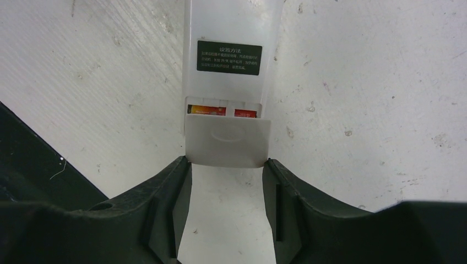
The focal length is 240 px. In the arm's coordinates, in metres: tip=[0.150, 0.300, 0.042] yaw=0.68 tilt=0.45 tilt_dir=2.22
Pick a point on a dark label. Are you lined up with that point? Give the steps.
Dark label: pixel (227, 58)
Going straight down, the gripper lands at: (226, 160)
Gap right in the image ≈ 0.001 m
Gap up in the image ≈ 0.060 m
Image right, in the arm's axes = (cos(yaw), sin(yaw)) = (cos(0.68), sin(0.68)) = (0.778, 0.629)
Image up, in the arm's axes = (-sin(yaw), cos(yaw)) = (-0.629, 0.778)
Move = gap right × image right + gap up × image up = 0.001 × (0.778, 0.629) + 0.060 × (-0.629, 0.778) = (-0.037, 0.047) m
Target = tip + move = (0.150, 0.300) + (-0.037, 0.047) = (0.113, 0.347) m
Distance to move = √((-0.037)² + 0.047²) = 0.060 m
Lined up (within 0.02 m)? 0.060 ≥ 0.02, so no
